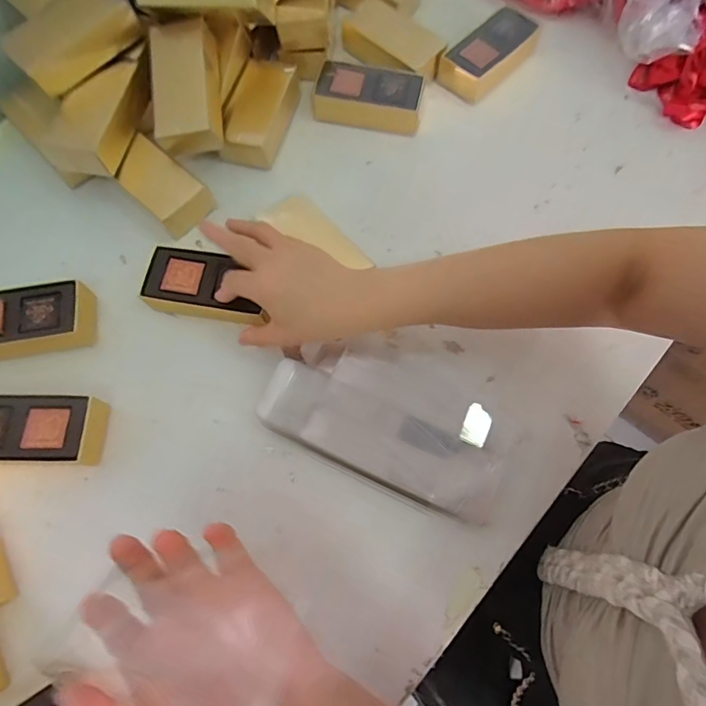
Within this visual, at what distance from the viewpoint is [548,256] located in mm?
330

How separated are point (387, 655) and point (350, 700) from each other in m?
0.100

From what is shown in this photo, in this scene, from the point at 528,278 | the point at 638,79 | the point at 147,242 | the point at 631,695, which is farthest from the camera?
the point at 638,79

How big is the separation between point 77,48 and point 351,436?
45.4 cm

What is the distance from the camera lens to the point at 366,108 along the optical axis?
1.640 feet

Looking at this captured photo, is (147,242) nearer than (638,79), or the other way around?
(147,242)

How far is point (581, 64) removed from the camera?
538mm

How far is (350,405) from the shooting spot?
0.383 meters

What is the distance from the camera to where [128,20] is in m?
0.466

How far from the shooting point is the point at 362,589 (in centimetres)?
35.0

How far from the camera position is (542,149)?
0.492 meters

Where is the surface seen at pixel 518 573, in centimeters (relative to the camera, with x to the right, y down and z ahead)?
(16.9, 22.7, 44.5)

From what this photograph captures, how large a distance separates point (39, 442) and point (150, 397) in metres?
0.087

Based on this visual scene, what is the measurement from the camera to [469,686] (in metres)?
0.452

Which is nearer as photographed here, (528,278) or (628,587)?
(628,587)

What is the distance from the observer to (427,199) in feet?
1.586

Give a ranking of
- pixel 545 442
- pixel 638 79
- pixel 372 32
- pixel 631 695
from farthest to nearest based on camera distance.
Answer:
pixel 372 32
pixel 638 79
pixel 545 442
pixel 631 695

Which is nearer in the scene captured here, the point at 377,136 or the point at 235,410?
the point at 235,410

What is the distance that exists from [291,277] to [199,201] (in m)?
0.177

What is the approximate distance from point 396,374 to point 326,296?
0.303ft

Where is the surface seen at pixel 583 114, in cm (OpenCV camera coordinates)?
(25.9, -26.5, 51.0)

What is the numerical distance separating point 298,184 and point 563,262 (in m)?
0.291

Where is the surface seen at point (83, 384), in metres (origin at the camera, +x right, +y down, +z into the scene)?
(-0.240, 0.030, 0.418)
